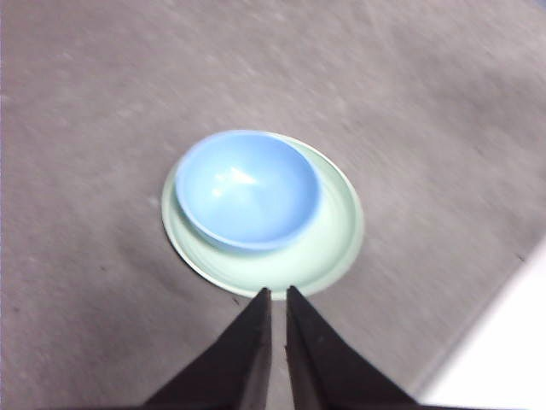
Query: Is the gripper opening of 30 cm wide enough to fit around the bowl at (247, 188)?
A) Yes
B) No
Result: A
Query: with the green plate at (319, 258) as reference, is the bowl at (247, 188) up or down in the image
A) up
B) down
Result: A
